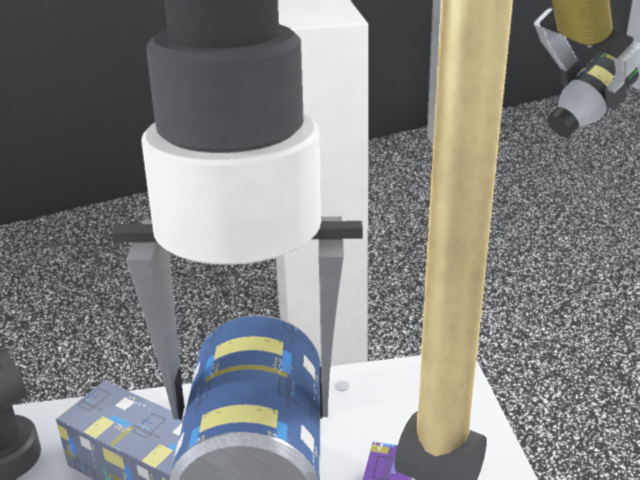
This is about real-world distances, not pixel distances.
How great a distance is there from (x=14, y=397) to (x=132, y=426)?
0.129 meters

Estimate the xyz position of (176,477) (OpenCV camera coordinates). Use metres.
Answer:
(-0.069, 0.114, 0.385)

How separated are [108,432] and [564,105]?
574mm

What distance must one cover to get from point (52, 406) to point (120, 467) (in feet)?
0.637

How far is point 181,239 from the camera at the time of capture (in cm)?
34.9

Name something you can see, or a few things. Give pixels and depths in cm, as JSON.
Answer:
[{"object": "bottle", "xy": [586, 96], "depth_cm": 79.4}]

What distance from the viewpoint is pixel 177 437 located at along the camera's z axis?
0.826 meters

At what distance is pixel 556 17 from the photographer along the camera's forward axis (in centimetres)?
74.4

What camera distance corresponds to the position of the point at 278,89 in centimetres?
32.9

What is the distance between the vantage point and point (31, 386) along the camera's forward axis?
220.7 cm

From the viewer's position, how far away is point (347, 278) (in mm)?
2082

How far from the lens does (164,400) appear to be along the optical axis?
3.216ft

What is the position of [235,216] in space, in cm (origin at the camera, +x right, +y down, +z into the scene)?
(-3.5, -1.0, 33.7)

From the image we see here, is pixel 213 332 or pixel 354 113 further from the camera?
pixel 354 113

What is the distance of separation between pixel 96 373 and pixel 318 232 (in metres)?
2.005

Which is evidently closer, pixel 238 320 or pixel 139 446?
pixel 238 320

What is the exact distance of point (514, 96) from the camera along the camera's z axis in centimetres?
387.2

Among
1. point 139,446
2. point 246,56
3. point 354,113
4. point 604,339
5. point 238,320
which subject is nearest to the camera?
point 246,56
